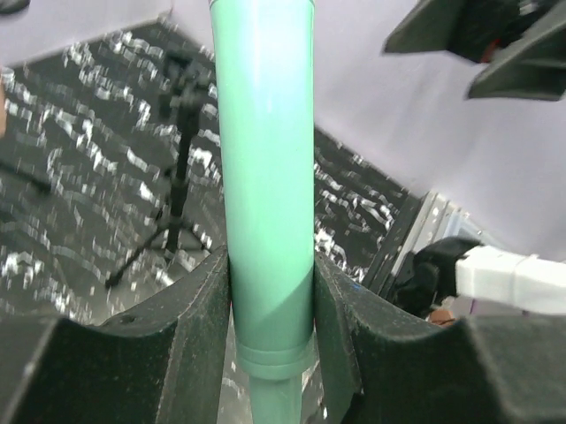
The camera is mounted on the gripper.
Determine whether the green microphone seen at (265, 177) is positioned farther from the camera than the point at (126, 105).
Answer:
nope
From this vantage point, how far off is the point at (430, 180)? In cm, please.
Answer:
The depth is 73.7 centimetres.
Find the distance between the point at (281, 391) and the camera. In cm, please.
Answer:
It's 13.2 centimetres away.
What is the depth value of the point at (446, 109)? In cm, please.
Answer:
About 62.5 centimetres from the camera.
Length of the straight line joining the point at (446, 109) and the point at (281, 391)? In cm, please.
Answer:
Straight line: 63.6 centimetres.
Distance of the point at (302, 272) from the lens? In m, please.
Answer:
Maybe 0.122 metres.
